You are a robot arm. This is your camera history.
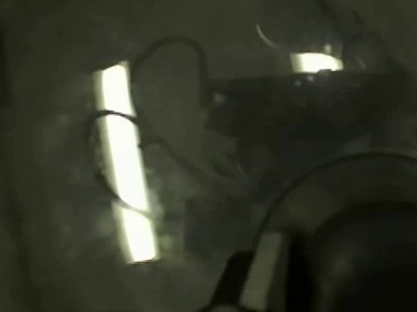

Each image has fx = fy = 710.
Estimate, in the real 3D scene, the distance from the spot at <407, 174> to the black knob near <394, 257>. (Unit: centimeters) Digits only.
2.5
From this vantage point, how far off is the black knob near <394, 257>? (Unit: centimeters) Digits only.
14.4
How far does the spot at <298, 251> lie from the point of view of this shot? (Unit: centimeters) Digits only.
15.6
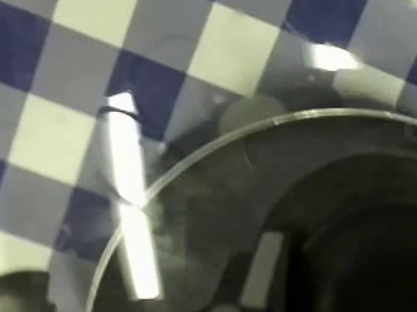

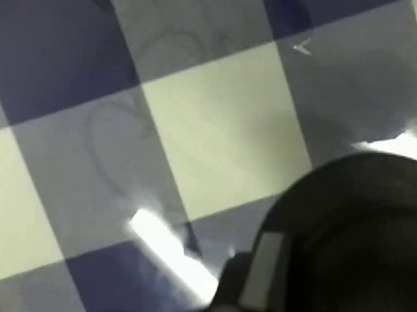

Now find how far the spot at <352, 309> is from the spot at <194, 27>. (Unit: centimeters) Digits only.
9.4
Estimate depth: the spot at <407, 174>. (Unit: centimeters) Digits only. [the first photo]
16.1
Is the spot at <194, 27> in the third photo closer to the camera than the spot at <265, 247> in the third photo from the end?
No.
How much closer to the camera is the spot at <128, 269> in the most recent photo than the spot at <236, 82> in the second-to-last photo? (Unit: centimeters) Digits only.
19.7
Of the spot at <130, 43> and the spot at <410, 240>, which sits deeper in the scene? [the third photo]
spot at <130, 43>
